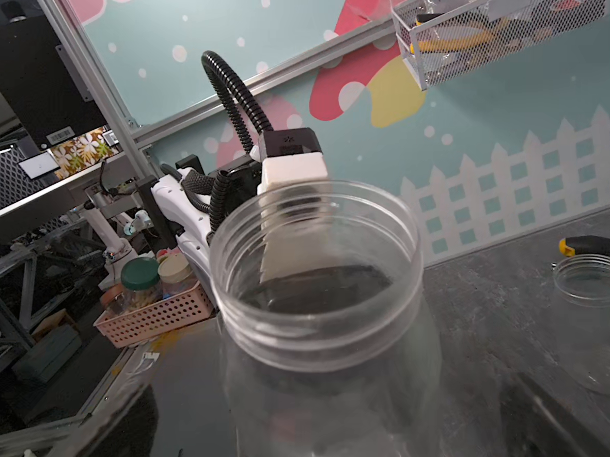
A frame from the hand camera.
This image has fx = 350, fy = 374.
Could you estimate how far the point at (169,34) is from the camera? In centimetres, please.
62.5
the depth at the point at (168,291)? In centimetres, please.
82.4
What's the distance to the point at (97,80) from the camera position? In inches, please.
25.7
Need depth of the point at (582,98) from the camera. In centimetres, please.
59.7
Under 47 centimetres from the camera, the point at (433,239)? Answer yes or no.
No.
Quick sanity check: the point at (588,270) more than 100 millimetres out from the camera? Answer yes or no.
Yes.
